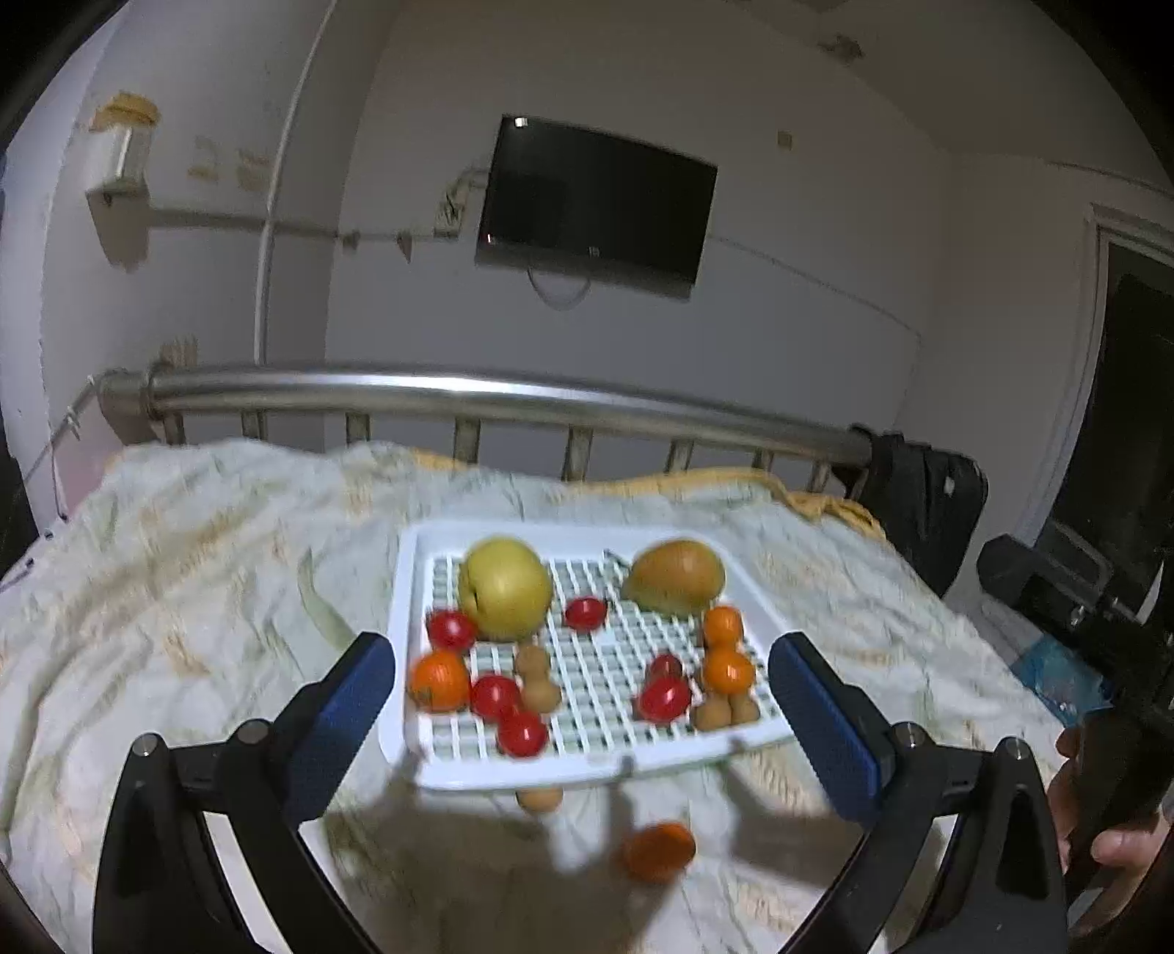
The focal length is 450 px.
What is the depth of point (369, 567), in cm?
34.8
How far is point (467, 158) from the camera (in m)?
1.099
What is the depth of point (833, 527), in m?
0.598
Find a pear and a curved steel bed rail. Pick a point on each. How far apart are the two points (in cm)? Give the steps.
Pear: at (674, 577), depth ≈ 35.3 cm
Curved steel bed rail: at (250, 392), depth ≈ 41.3 cm
Difference in the image plane ≈ 49.8 cm
Depth difference = 41.3 - 35.3 = 6.0 cm
Straight-line distance = √(difference in the image plane² + depth difference²) = √(49.8² + 6.0²) = 50.2 cm
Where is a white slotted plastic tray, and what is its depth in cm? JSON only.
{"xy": [601, 740], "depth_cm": 25.6}
